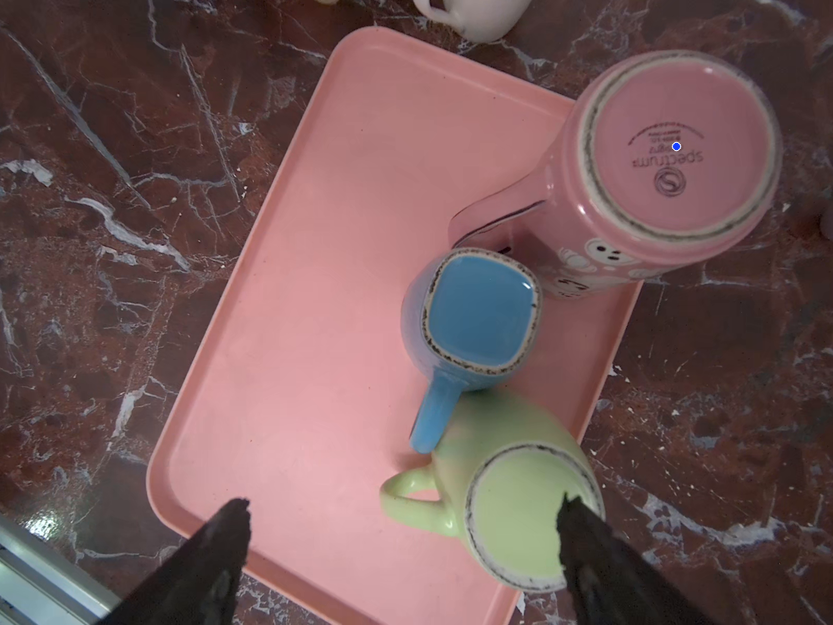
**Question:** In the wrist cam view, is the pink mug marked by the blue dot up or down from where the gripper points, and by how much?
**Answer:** Up: 8.0 cm.

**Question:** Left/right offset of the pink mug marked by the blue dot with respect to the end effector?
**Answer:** Right: 11.6 cm.

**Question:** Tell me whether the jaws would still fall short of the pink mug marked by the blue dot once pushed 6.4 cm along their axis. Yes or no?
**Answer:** Yes.

